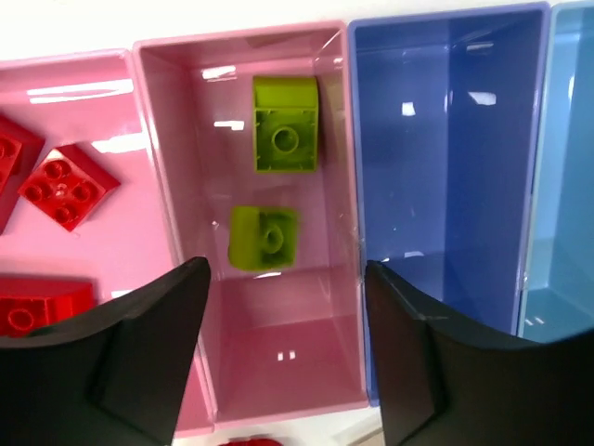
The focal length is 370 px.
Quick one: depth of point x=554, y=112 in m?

0.209 m

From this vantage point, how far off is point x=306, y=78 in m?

0.183 m

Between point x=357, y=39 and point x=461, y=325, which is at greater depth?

Point x=357, y=39

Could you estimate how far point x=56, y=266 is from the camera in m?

0.213 m

